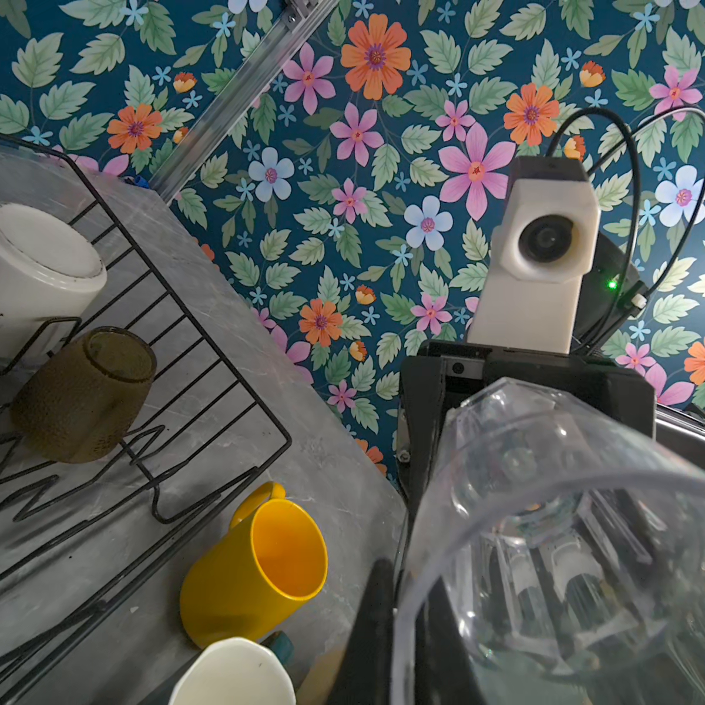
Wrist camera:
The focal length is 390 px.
How much is the width of the glossy yellow ceramic mug at (261, 574)?
3.0 inches
What's the depth of the white mug at (17, 272) in this frame?
10.6 inches
